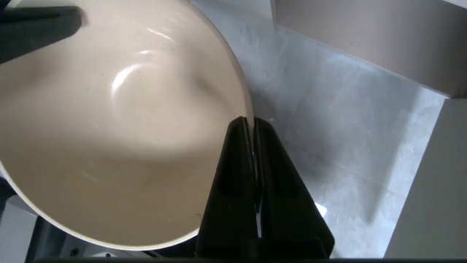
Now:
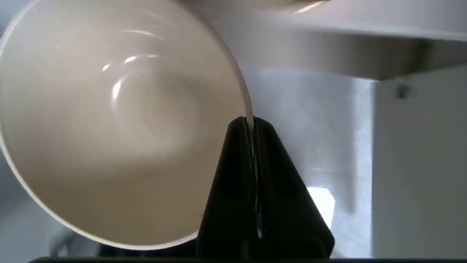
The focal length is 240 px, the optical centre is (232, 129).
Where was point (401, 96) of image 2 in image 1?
out of view
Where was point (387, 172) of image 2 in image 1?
[433, 189]
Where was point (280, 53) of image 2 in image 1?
[360, 42]
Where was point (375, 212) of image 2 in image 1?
[401, 226]
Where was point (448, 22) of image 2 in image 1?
out of view
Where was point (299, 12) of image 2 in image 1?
out of view
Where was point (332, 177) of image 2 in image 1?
[361, 183]
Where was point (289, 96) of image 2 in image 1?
[345, 90]
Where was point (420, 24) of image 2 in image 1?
out of view
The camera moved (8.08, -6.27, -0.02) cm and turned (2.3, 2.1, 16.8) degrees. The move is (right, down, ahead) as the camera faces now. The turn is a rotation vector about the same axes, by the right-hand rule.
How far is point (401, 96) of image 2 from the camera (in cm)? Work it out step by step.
Same point in image 1: out of view, so can't triangulate
Depth by eye ≈ 39.9 cm
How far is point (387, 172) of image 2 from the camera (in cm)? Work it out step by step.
Same point in image 1: (433, 189)
Lens distortion: small
Corrected for the turn = (433, 189) rotated by (-2.3, -2.1, -16.8) degrees = (429, 139)
Parallax in x = 429 − 387 = 42 px
Pixels from centre = 429 − 232 = 197 px
Depth = (focal length × move right − pixels from centre × move ahead) / parallax = (240 × 8.08 − 197 × (-0.02)) / 42 = (1939.2 − (-3.94)) / 42 = 1943.14 / 42 = 46.3 cm
